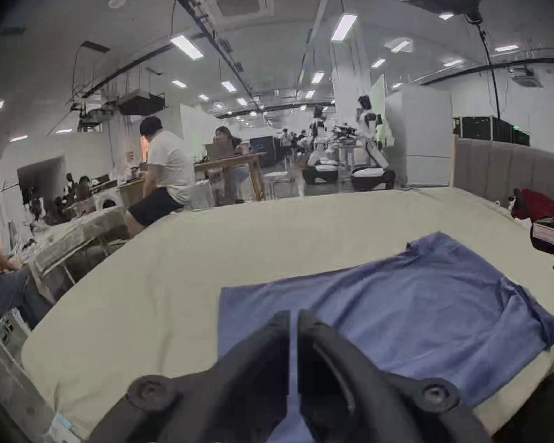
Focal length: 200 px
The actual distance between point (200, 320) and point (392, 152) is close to 3915mm.
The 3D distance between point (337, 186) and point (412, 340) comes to 3472mm.
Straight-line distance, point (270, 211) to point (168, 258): 506mm.
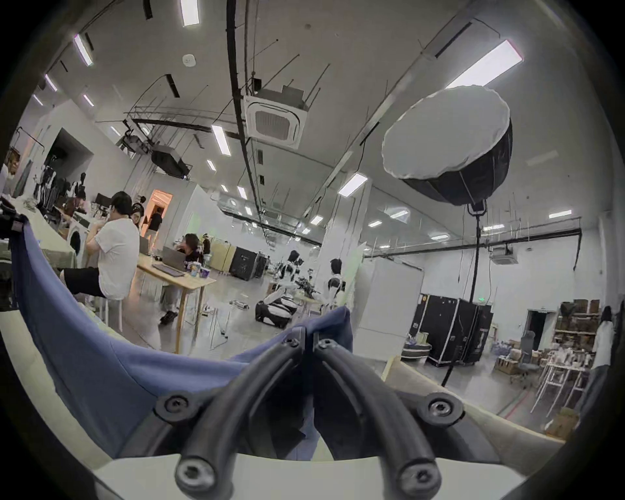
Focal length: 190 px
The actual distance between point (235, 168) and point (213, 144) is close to 1387mm.
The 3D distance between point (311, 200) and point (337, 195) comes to 2234mm.
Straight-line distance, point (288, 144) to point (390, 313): 3443mm.
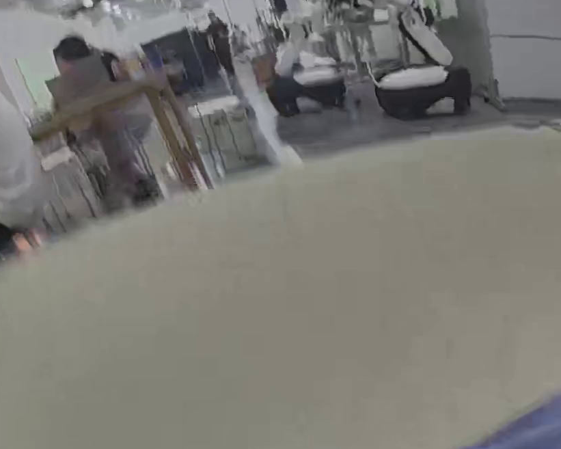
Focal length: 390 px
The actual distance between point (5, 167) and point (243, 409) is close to 1249mm.
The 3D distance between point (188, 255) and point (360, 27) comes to 3407mm.
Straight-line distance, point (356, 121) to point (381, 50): 947mm.
